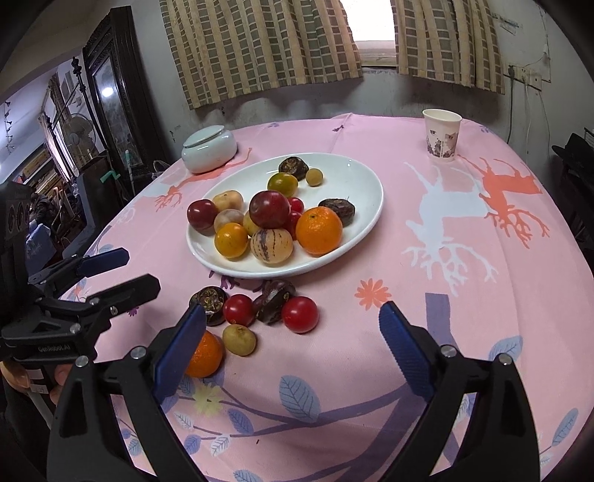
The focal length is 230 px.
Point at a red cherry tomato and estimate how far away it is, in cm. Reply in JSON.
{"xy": [300, 315], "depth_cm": 17.3}
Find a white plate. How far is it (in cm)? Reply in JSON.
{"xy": [349, 180], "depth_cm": 31.9}
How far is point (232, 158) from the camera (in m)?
0.513
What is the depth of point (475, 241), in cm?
19.7
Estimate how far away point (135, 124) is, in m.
1.035
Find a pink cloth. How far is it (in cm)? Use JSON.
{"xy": [473, 250], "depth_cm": 19.2}
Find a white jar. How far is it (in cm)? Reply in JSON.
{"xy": [209, 148], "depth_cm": 45.5}
